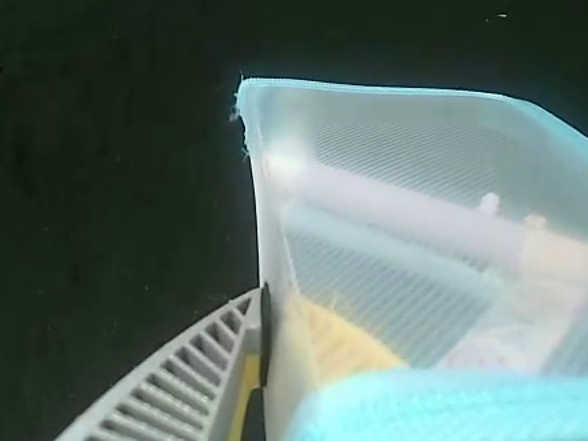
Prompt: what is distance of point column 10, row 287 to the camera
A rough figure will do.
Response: 27 cm

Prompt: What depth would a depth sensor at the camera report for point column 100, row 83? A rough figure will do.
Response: 29 cm

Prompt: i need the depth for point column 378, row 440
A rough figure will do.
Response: 8 cm

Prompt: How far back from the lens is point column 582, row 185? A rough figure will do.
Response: 25 cm

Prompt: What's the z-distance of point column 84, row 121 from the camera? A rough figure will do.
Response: 28 cm

